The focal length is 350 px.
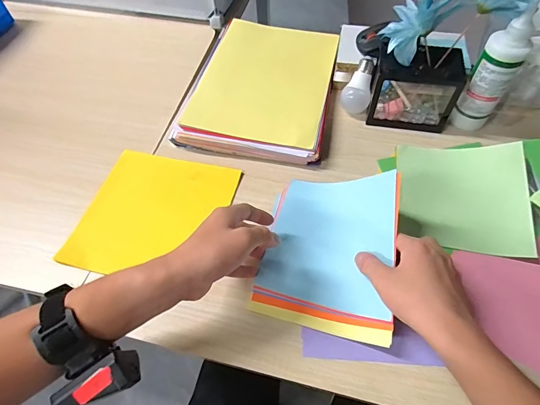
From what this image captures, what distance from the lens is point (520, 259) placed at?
432 mm

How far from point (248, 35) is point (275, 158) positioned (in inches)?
10.90

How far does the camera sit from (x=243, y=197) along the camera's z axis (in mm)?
505

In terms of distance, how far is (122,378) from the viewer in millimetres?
292

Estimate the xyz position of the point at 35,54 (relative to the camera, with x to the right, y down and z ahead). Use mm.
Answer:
(-488, -309, 726)

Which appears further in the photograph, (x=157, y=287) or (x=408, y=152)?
(x=408, y=152)

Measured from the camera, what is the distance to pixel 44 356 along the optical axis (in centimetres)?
28.2

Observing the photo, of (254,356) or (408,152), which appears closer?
(254,356)

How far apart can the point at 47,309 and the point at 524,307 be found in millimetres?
500

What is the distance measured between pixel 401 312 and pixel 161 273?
0.220 meters

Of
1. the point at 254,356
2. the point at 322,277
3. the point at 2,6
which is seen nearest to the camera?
the point at 254,356

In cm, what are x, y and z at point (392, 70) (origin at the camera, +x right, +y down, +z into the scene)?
(17.8, -19.2, 50.6)

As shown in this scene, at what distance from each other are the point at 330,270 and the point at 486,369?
0.189 m

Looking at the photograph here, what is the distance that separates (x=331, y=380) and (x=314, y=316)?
6.7 centimetres

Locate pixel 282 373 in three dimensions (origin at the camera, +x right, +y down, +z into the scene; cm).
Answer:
(1.3, 18.5, 37.9)

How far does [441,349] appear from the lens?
291 mm

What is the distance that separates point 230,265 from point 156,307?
0.075 metres

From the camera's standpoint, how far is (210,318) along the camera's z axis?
41.1 centimetres

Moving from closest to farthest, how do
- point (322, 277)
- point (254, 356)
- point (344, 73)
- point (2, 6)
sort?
point (254, 356) < point (322, 277) < point (344, 73) < point (2, 6)

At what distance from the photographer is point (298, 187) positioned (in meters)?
0.494

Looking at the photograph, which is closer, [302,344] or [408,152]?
[302,344]

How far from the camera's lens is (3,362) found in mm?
275

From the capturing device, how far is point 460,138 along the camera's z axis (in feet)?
1.778
